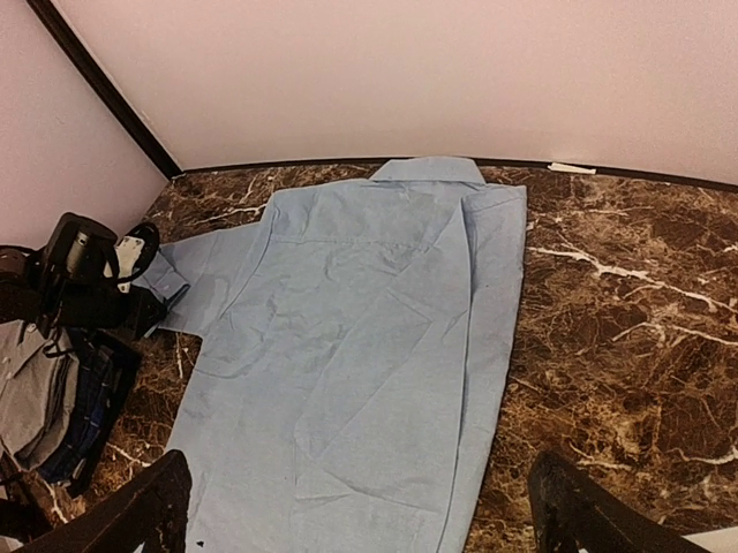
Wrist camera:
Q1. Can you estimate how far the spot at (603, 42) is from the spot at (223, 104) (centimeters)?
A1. about 58.5cm

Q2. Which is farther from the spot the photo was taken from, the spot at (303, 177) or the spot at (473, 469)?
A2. the spot at (303, 177)

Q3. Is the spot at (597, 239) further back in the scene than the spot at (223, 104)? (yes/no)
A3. no

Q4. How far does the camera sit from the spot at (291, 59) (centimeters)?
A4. about 49.4cm

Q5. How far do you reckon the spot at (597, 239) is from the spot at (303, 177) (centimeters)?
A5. about 43.5cm

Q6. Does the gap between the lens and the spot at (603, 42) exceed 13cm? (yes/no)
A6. yes

